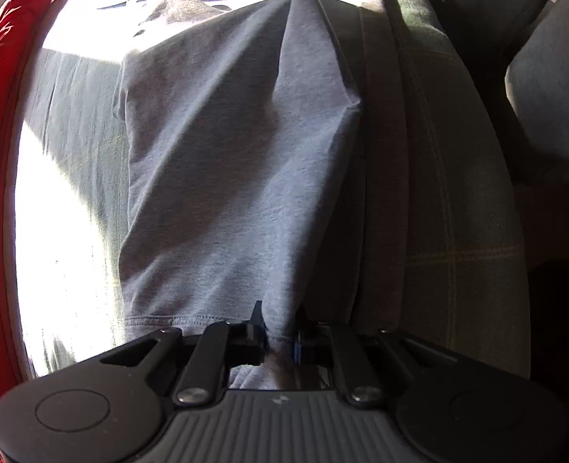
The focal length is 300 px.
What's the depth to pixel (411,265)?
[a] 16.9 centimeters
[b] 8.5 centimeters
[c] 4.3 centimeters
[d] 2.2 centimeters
a
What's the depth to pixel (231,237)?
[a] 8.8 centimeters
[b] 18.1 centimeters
b
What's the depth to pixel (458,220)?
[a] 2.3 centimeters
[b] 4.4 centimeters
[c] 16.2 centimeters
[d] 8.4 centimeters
c
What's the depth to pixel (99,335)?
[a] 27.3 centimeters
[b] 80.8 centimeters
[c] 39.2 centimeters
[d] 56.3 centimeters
a
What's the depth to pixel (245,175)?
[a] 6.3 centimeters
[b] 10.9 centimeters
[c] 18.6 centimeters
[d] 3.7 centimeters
c
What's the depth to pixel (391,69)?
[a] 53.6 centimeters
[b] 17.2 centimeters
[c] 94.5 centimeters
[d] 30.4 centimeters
b
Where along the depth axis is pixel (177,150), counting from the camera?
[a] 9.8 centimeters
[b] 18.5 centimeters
b
